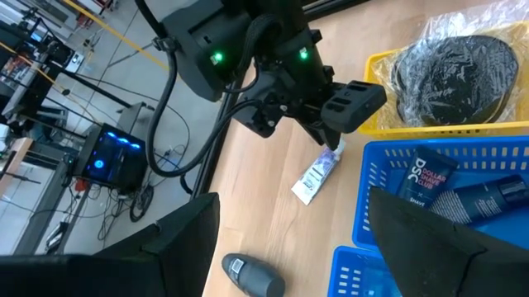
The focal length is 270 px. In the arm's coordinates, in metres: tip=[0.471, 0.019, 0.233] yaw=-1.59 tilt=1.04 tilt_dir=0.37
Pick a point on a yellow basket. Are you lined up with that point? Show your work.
Yellow basket: pixel (507, 128)
Where the gripper would land if lowered vertically: (400, 272)
Error right in the image ≈ 0.122 m
Error up in the image ≈ 0.095 m
Image right, in the arm's axes = (cos(yaw), sin(yaw)) = (cos(-1.59), sin(-1.59)) = (-0.019, -1.000)
Image up, in the arm's axes = (-sin(yaw), cos(yaw)) = (1.000, -0.019)
Move = error right × image right + error up × image up = 0.122 × (-0.019, -1.000) + 0.095 × (1.000, -0.019) = (0.093, -0.124) m
Goal = tip + move = (0.471, 0.019) + (0.093, -0.124) = (0.564, -0.105) m
Length of the move = √(0.093² + (-0.124)²) = 0.155 m
Lined up (within 0.02 m)? 0.155 ≥ 0.02, so no
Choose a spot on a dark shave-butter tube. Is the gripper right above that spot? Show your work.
Dark shave-butter tube: pixel (432, 167)
Where the gripper would land if lowered vertically: (400, 272)
Error right in the image ≈ 0.060 m
Error up in the image ≈ 0.085 m
Image right, in the arm's axes = (cos(yaw), sin(yaw)) = (cos(-1.59), sin(-1.59)) = (-0.019, -1.000)
Image up, in the arm's axes = (-sin(yaw), cos(yaw)) = (1.000, -0.019)
Move = error right × image right + error up × image up = 0.060 × (-0.019, -1.000) + 0.085 × (1.000, -0.019) = (0.084, -0.062) m
Goal = tip + move = (0.471, 0.019) + (0.084, -0.062) = (0.555, -0.043) m
Length of the move = √(0.084² + (-0.062)²) = 0.104 m
Lined up (within 0.02 m)? 0.104 ≥ 0.02, so no
